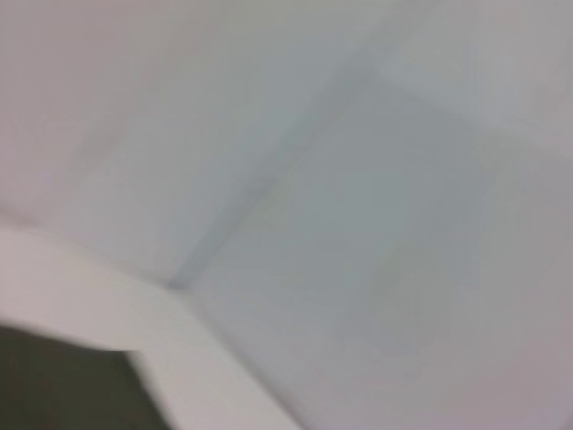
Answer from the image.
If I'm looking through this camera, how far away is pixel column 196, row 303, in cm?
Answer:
~104.8 cm.
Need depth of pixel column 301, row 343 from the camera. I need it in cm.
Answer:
~91.5 cm.
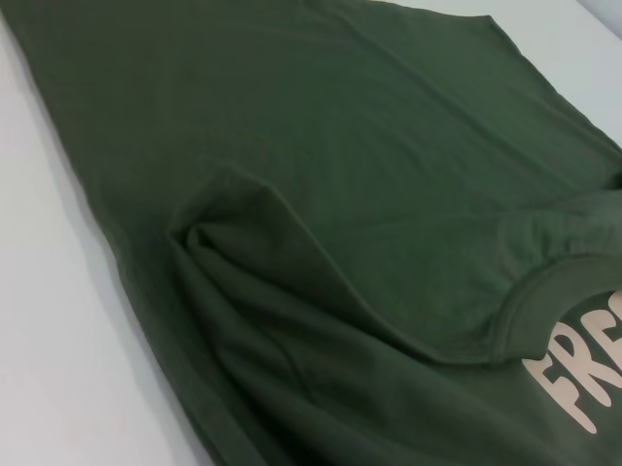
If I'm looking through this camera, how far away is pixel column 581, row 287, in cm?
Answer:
~35.4 cm.
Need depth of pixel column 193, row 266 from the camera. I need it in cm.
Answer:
~24.6 cm.
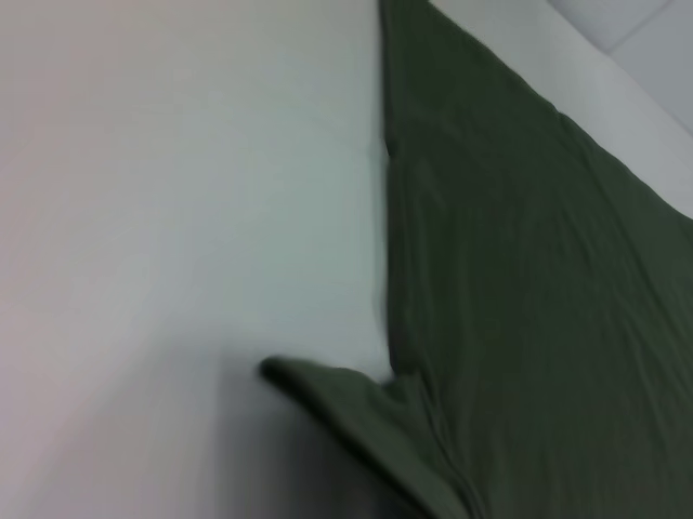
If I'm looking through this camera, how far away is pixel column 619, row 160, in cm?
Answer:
~73.2 cm.
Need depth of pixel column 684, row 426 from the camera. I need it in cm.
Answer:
~48.7 cm.
